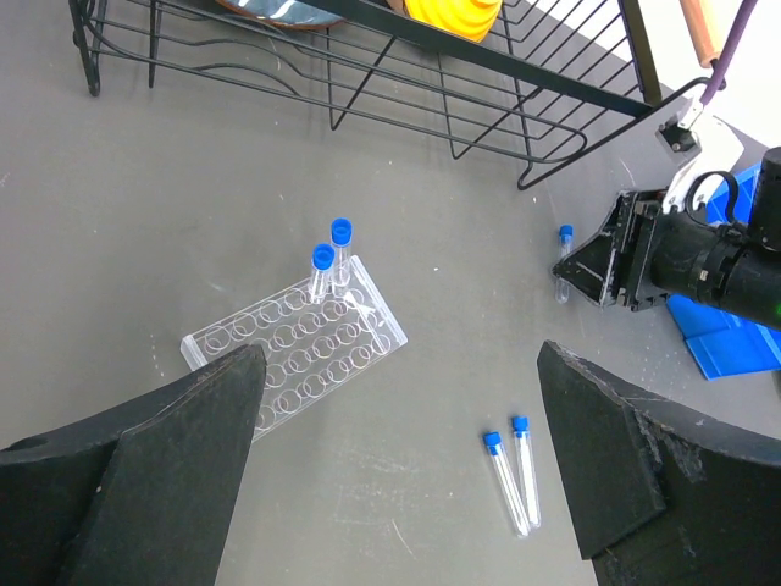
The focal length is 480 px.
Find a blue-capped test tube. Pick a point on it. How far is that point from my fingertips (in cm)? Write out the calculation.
Where the fingertips would meet: at (399, 355), depth ~ 14.9 cm
Blue-capped test tube: at (492, 440), depth ~ 38.3 cm
Forward = object depth - fingertip depth = 38.3 - 14.9 = 23.4 cm
Right of the fingertips ~ 7.6 cm
Down from the fingertips ~ 9.9 cm
Distance = sqrt(forward**2 + right**2 + down**2) = sqrt(23.4**2 + 7.6**2 + 9.9**2) = 26.5 cm
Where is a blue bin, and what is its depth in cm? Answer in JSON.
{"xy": [727, 344], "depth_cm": 50.5}
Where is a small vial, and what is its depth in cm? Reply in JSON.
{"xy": [323, 253], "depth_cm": 28.4}
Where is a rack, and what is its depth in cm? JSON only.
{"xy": [557, 84], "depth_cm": 33.1}
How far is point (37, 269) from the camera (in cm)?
28.9
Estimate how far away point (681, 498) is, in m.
0.073
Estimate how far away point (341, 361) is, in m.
0.356
